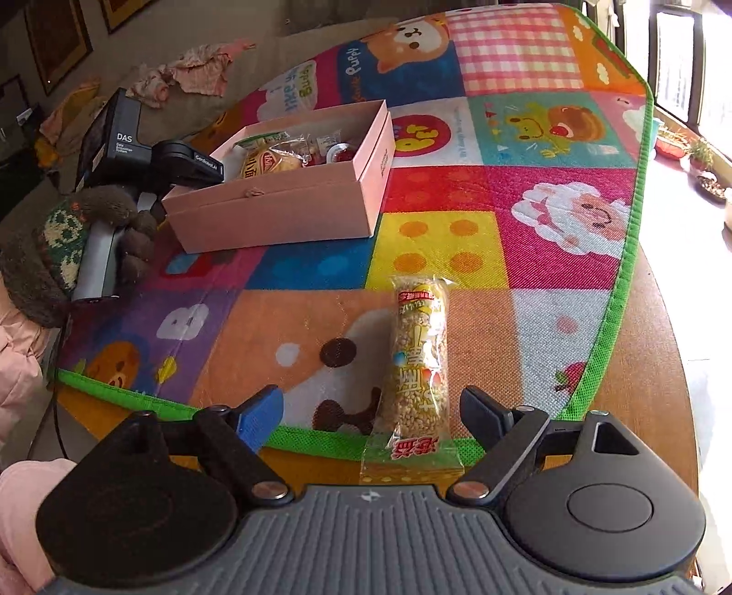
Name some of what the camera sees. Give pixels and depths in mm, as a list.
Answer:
- play mat [503, 220]: 262 mm
- long puffed-rice snack bar [417, 366]: 159 mm
- pink cardboard box [293, 202]: 268 mm

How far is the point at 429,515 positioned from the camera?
0.049 meters

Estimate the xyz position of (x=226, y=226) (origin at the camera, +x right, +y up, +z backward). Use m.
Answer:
(-0.135, 0.071, -0.287)

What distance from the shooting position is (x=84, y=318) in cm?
27.5

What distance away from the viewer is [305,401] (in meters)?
0.179

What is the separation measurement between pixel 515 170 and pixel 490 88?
216mm

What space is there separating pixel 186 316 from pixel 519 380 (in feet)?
0.793

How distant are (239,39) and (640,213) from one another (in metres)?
1.541

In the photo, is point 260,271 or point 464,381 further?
point 260,271

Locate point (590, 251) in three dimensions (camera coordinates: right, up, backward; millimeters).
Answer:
(169, 40, -221)

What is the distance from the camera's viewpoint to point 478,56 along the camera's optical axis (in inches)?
15.82

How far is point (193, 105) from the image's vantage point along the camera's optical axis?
110.5 cm

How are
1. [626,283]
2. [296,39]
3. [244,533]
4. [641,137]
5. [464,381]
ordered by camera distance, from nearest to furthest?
[244,533] < [464,381] < [626,283] < [641,137] < [296,39]

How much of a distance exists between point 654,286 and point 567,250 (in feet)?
0.256

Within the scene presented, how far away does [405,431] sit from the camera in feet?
0.464

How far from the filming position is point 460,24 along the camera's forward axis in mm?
397

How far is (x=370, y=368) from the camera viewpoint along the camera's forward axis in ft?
0.617

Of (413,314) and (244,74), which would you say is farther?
(244,74)
